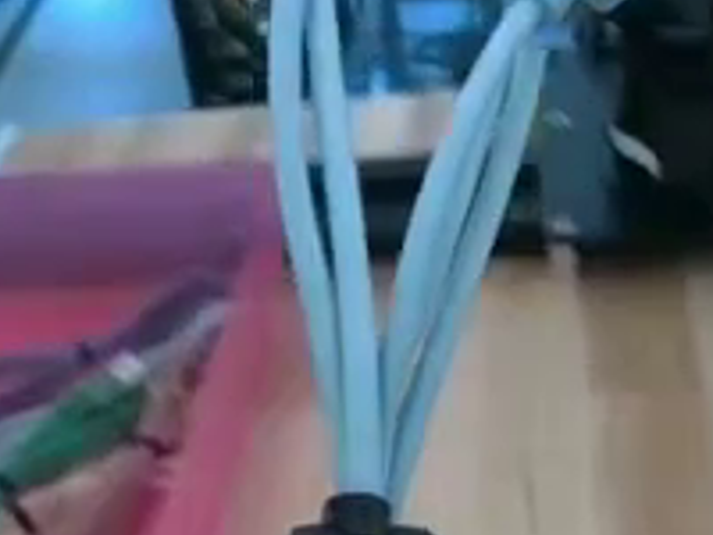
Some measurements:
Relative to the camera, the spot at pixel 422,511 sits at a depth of 16.3 in.
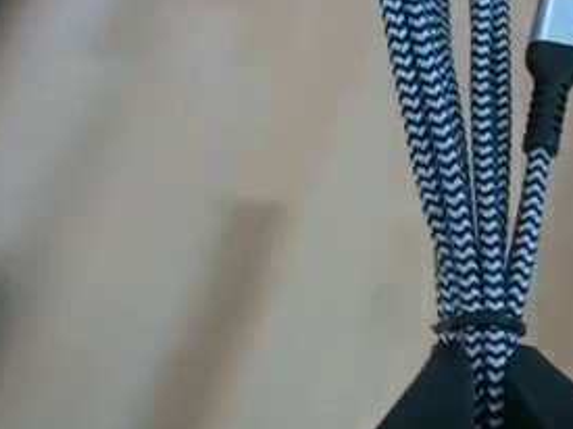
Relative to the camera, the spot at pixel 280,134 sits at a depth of 11.9 in.
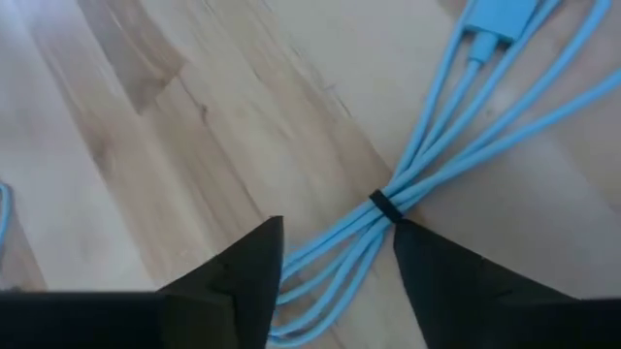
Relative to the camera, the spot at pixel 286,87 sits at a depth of 4.5 in.
